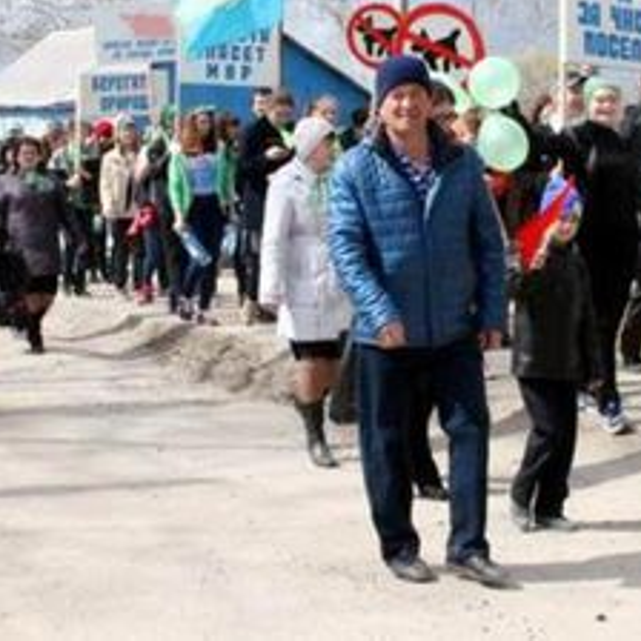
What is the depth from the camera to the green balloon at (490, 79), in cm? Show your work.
Edge pixels: (466, 82), (521, 82)
Real size parallel to the image plane ≈ 24.6 cm
Size in the image = 521 − 466 = 55 px
Focal length ≈ 1640 px
Distance from the camera = focal length × real size ÷ size in the image = 1640 × 24.6 ÷ 55 = 733.5 cm
